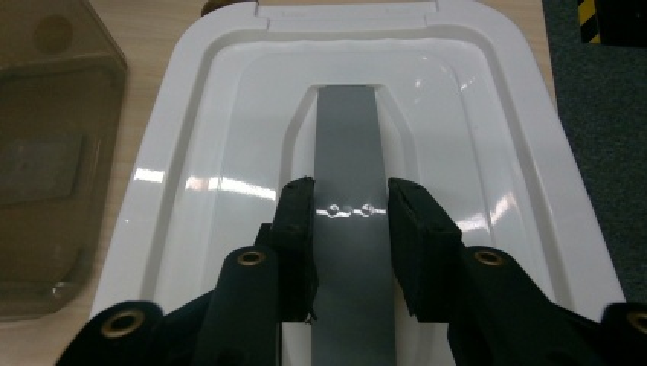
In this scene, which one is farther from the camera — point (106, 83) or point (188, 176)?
point (106, 83)

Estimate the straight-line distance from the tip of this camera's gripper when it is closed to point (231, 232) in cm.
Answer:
4.2

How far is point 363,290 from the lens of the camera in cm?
8.6

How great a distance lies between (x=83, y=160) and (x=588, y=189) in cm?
107.3

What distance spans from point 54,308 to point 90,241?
0.134 ft

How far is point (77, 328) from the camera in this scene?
187 millimetres

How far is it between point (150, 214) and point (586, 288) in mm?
138

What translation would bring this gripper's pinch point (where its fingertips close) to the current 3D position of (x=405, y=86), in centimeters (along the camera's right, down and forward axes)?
(3.0, -5.2, 4.2)

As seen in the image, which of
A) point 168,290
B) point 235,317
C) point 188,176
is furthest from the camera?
point 188,176

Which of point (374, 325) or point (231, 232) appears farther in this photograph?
point (231, 232)

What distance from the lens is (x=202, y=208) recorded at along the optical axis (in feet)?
0.400

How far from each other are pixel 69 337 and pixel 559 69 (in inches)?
50.34

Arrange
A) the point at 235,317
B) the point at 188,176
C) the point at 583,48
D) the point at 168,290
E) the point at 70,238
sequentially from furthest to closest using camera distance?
the point at 583,48
the point at 70,238
the point at 188,176
the point at 168,290
the point at 235,317

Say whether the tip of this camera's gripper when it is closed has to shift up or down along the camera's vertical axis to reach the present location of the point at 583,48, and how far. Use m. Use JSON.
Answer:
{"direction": "up", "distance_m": 0.432}

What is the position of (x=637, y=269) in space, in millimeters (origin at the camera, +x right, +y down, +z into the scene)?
(749, 207, 787)

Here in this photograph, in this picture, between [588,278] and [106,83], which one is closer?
[588,278]

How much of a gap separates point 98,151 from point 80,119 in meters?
0.027

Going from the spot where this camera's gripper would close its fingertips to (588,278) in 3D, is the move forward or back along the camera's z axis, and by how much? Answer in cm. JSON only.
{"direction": "back", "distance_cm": 1.8}

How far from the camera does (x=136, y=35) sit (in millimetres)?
275

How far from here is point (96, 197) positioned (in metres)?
0.217

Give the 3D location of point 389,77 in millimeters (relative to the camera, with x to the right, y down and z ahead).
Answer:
(32, -51, 158)

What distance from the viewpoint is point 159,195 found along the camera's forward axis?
118 millimetres

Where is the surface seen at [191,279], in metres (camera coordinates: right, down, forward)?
(-0.042, 0.031, 0.106)

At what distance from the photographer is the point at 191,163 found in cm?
13.5

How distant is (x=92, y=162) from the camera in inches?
8.83

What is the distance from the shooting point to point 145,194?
119 millimetres
